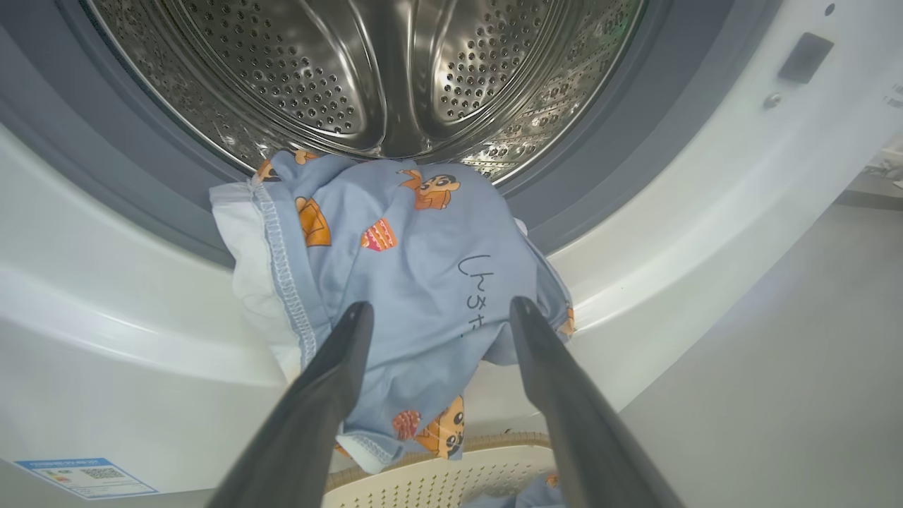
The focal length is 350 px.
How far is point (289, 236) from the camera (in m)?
0.157
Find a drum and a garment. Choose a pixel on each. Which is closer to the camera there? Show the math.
Drum: pixel (380, 71), depth ≈ 43.3 cm
Garment: pixel (423, 281), depth ≈ 16.5 cm
Depths: 16.5 < 43.3
Closer to the camera: garment
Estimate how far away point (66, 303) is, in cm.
16.7
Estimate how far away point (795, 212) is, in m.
0.214
